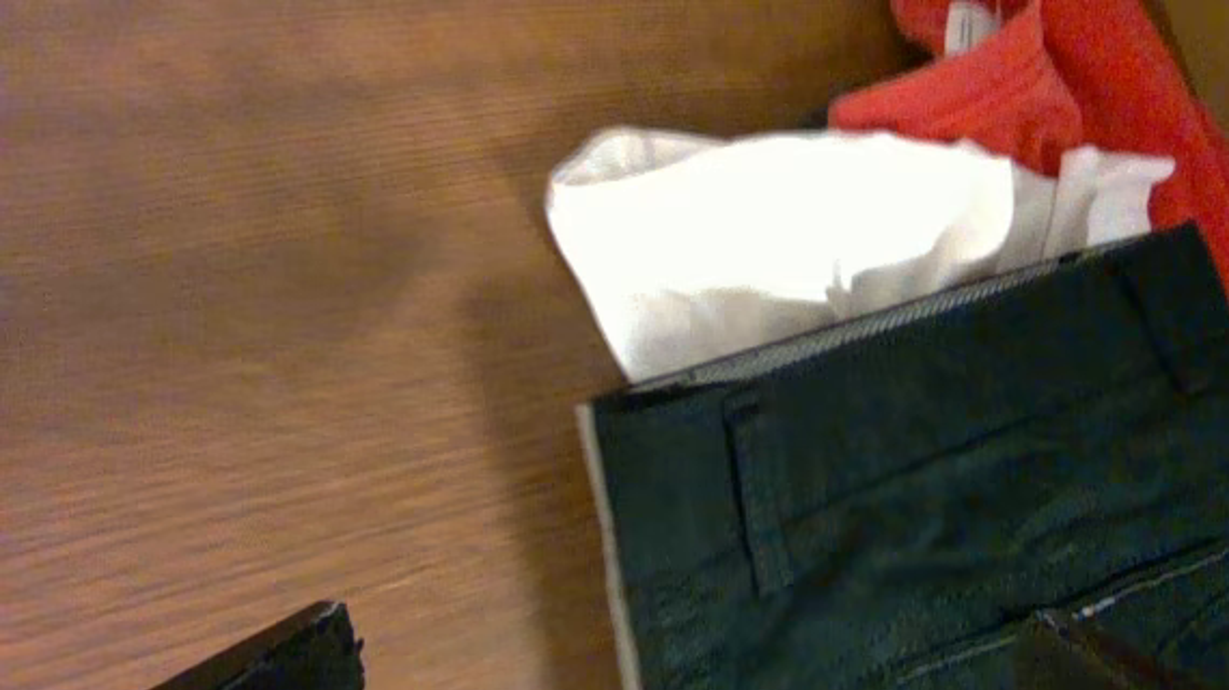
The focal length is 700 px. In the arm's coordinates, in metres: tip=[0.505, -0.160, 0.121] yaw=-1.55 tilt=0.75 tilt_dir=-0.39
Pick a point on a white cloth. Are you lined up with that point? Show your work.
White cloth: pixel (740, 240)
Going straight down, the gripper lands at: (538, 598)
Gap right in the image ≈ 0.050 m
Gap up in the image ≈ 0.108 m
Image right, in the arm's axes = (cos(yaw), sin(yaw)) = (cos(-1.55), sin(-1.55)) = (0.021, -1.000)
Image up, in the arm's axes = (-sin(yaw), cos(yaw)) = (1.000, 0.021)
Move = gap right · image right + gap up · image up = 0.050 · (0.021, -1.000) + 0.108 · (1.000, 0.021) = (0.109, -0.048) m
Goal = tip + move = (0.505, -0.160) + (0.109, -0.048) = (0.614, -0.208) m
Distance to move = √(0.109² + (-0.048)²) = 0.119 m
Lined up (within 0.02 m)? 0.119 ≥ 0.02, so no
